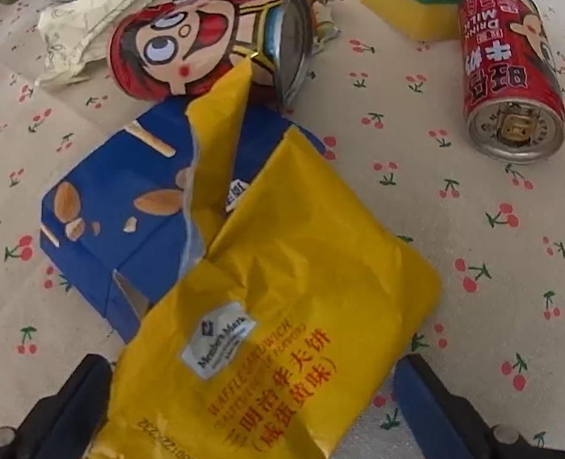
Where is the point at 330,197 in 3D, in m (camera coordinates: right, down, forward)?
(0.014, -0.009, 0.104)

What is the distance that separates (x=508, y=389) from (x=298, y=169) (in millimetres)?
109

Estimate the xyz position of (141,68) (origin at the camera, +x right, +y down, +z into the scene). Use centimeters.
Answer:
(-5.8, -7.0, 13.9)

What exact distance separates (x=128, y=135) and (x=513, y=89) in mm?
156

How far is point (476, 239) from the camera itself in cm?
13.8

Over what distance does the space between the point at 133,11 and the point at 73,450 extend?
8.04 inches

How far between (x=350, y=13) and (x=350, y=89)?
3.00 inches

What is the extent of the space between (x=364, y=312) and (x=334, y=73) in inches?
5.35

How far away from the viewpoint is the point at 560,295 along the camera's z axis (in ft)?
0.41

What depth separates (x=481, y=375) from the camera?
0.367 feet

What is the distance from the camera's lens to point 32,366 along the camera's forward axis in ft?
0.37

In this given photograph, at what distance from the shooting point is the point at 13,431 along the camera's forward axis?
5.7cm

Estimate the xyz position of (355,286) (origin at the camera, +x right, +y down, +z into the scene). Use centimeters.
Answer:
(2.1, 1.6, 10.2)

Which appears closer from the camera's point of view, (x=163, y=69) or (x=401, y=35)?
(x=163, y=69)

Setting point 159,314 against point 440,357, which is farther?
point 440,357

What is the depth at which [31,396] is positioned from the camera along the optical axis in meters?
0.11

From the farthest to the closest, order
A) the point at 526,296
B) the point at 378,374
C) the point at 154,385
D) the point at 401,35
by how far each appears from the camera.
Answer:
the point at 401,35 > the point at 526,296 > the point at 378,374 > the point at 154,385

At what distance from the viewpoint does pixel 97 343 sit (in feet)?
0.39

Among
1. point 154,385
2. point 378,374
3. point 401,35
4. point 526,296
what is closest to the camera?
point 154,385

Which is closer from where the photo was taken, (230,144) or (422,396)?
(422,396)

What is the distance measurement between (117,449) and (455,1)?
0.25 m

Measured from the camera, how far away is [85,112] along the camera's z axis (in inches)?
6.86

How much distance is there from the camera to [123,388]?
0.08 metres
